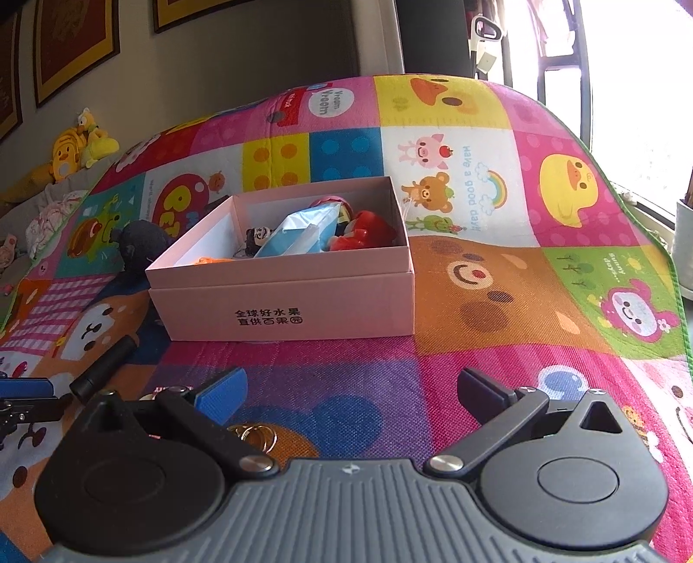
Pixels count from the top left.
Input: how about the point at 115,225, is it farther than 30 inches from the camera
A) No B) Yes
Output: A
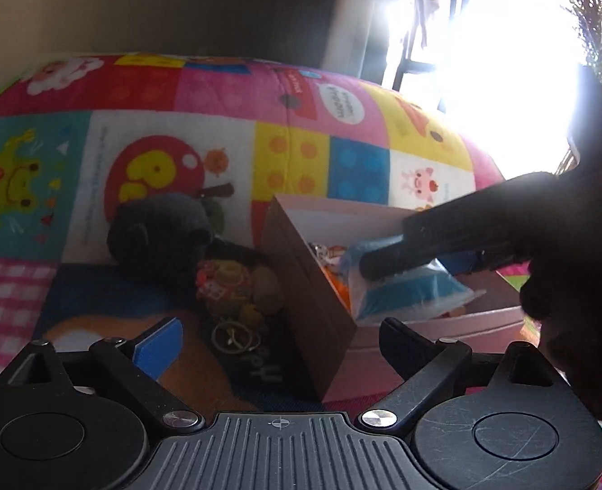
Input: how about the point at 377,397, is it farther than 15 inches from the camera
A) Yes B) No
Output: B
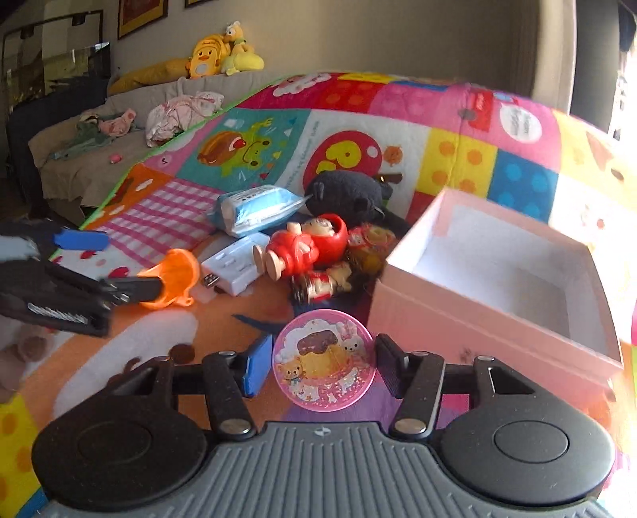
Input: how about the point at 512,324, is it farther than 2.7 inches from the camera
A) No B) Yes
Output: B
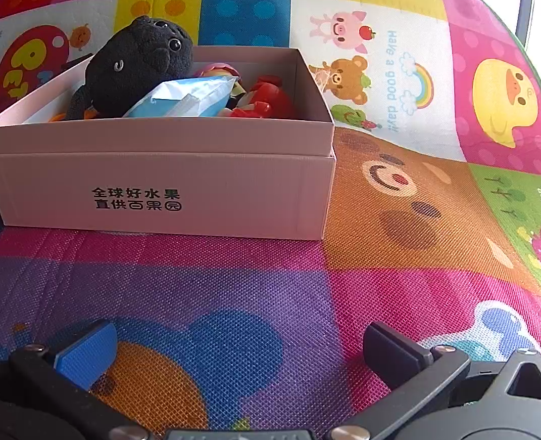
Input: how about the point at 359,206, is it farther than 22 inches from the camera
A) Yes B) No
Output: B
